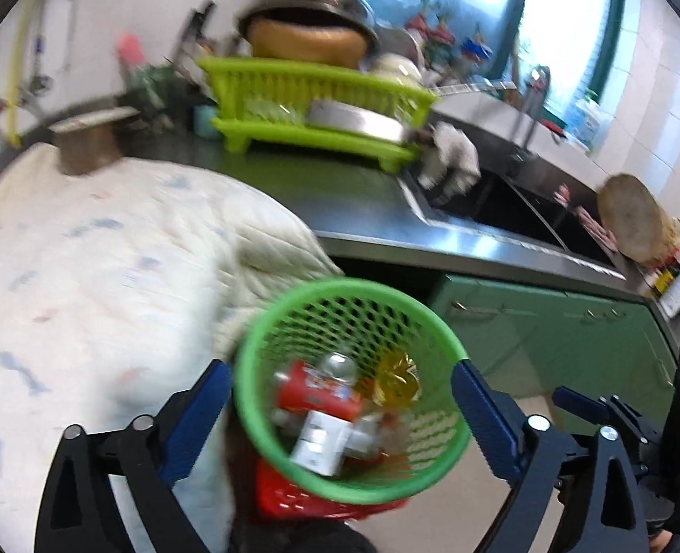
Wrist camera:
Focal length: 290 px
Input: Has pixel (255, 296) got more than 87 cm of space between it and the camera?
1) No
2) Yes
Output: 1
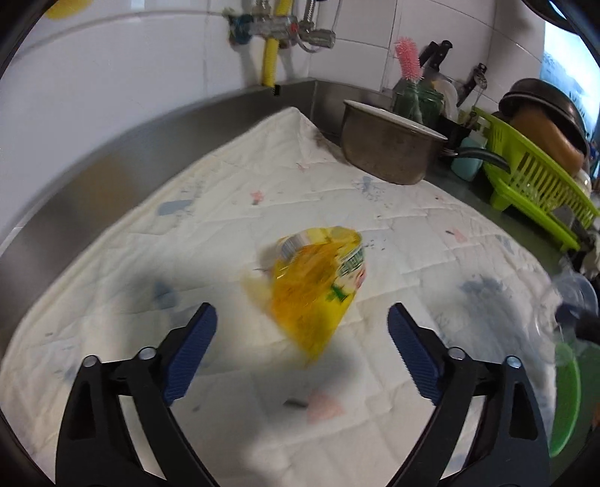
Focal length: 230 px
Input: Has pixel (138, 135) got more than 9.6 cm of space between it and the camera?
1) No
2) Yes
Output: 2
